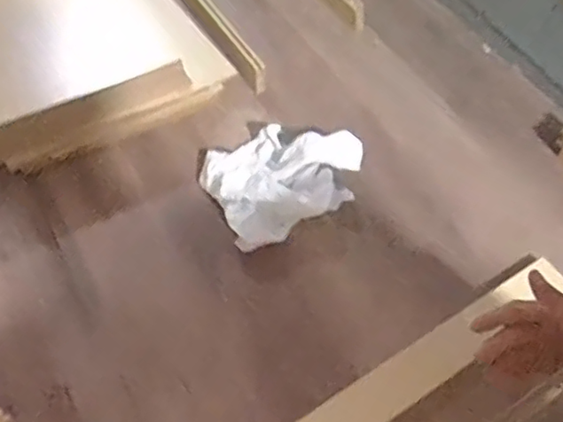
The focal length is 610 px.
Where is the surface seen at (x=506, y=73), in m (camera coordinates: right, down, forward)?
(0.341, -0.209, 0.918)

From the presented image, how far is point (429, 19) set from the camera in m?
1.016

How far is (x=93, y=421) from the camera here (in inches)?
26.46

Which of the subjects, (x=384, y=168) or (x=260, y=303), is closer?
(x=260, y=303)

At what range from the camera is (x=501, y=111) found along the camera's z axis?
2.885ft

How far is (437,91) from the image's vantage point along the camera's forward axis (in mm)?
903

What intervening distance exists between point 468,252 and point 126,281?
434 mm

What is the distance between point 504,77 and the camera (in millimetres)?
912

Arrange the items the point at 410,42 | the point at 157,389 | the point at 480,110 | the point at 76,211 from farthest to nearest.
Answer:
the point at 410,42
the point at 480,110
the point at 76,211
the point at 157,389

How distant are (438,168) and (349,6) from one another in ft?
1.067

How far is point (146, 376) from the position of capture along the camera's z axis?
704 millimetres

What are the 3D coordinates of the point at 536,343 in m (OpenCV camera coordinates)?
(0.230, 0.119, 0.561)

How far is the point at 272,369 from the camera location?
0.705m

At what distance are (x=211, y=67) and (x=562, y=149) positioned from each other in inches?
21.19

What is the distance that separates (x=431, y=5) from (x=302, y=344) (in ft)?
2.078

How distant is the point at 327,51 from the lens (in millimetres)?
961

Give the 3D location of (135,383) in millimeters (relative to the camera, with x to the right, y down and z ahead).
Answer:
(-164, 193, 700)

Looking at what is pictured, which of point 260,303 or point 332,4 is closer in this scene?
point 260,303

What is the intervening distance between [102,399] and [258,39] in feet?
2.007

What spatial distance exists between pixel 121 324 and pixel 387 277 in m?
0.329

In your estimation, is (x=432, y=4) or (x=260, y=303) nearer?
(x=260, y=303)

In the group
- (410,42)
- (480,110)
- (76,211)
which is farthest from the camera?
(410,42)

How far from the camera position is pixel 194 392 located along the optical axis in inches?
27.44
